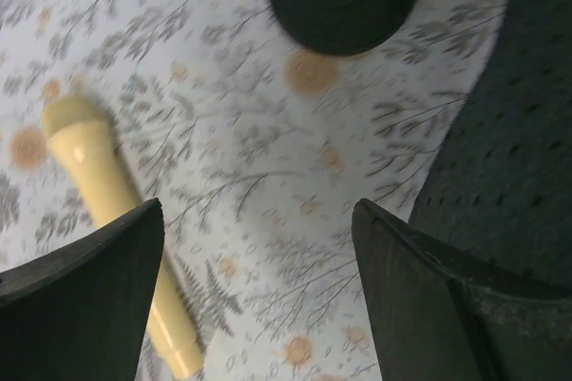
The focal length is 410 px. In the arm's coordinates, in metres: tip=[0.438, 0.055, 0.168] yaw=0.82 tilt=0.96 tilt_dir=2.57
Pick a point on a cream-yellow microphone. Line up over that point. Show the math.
Cream-yellow microphone: at (75, 123)
Spot straight below the gripper: (313, 196)
Gap right in the picture ≈ -0.172 m
Gap up in the picture ≈ 0.054 m
Picture right, in the arm's axes = (cos(yaw), sin(yaw)) = (cos(0.82), sin(0.82)) = (0.682, 0.731)
Picture up, in the arm's axes = (-sin(yaw), cos(yaw)) = (-0.731, 0.682)
Move = gap right × picture right + gap up × picture up = -0.172 × (0.682, 0.731) + 0.054 × (-0.731, 0.682) = (-0.157, -0.089) m
Goal = tip + move = (0.438, 0.055) + (-0.157, -0.089) = (0.281, -0.034) m
Length of the move = √((-0.157)² + (-0.089)²) = 0.180 m
Lined up already (within 0.02 m)? 0.180 ≥ 0.02, so no
